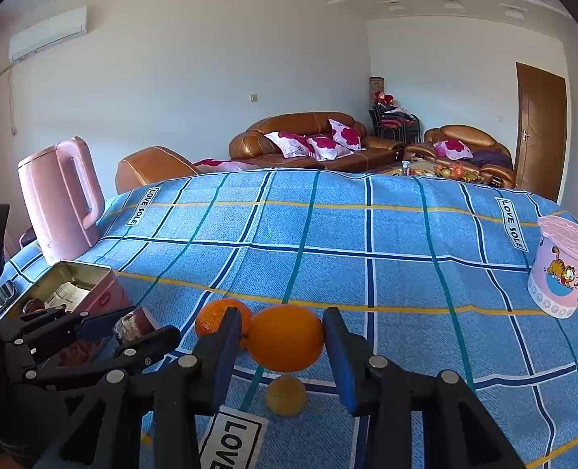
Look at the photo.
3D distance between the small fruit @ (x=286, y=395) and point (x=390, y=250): 20.0 cm.
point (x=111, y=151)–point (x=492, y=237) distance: 247.4 cm.
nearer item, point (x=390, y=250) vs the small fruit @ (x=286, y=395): The small fruit @ (x=286, y=395).
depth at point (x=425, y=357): 14.7 cm.
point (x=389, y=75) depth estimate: 339.1 cm.
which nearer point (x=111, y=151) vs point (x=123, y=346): Point (x=123, y=346).
